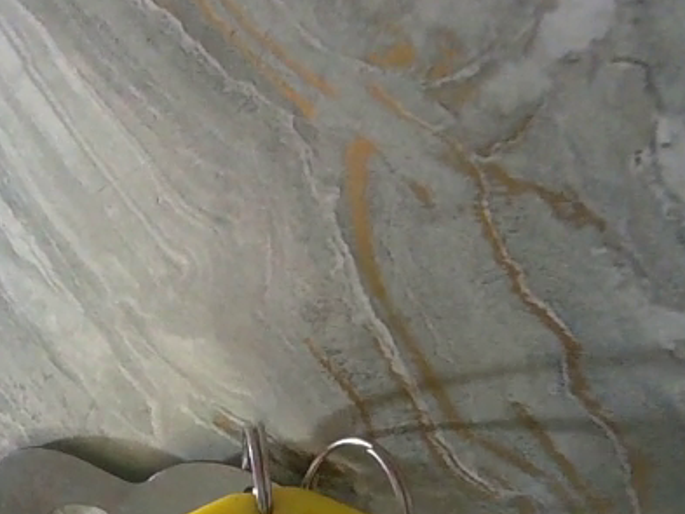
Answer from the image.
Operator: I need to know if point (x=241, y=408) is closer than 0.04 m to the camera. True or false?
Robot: false
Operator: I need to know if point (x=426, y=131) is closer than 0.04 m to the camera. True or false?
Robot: false
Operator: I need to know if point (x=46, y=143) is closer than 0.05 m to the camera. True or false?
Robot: false
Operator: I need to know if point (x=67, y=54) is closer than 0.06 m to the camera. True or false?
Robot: false
